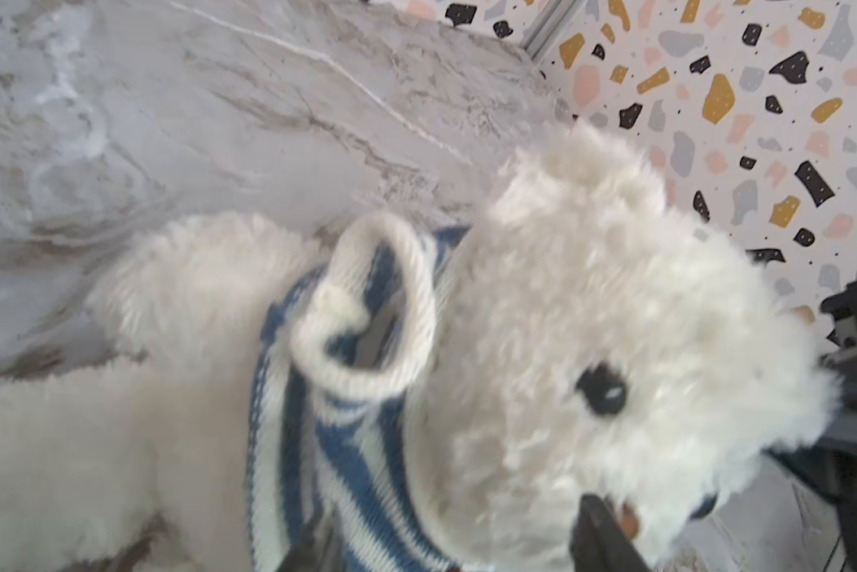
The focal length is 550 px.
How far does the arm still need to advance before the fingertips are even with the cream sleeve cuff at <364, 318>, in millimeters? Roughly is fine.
71 millimeters

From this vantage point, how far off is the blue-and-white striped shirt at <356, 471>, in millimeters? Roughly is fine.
155 millimeters

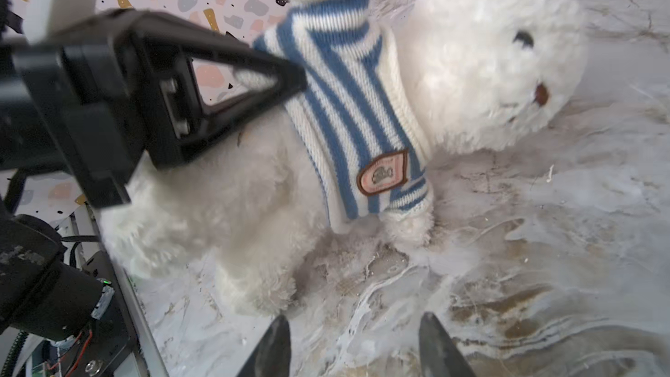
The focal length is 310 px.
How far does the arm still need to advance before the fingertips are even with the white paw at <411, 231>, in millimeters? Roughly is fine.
132 millimeters

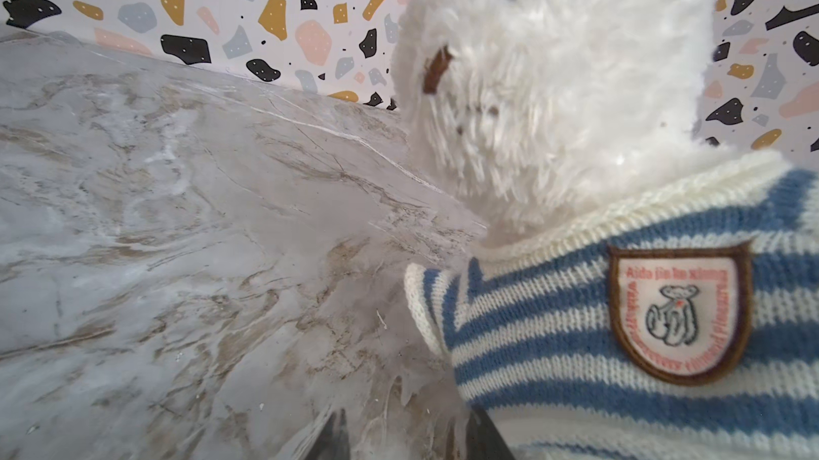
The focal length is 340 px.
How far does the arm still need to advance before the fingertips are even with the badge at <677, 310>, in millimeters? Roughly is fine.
13 millimeters

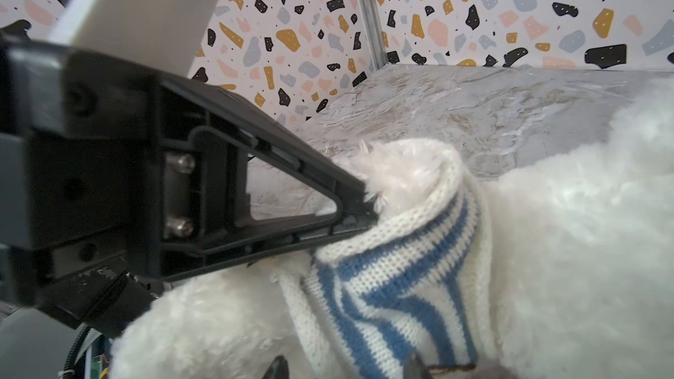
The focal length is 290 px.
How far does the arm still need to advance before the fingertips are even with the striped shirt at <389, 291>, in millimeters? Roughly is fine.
16 millimeters

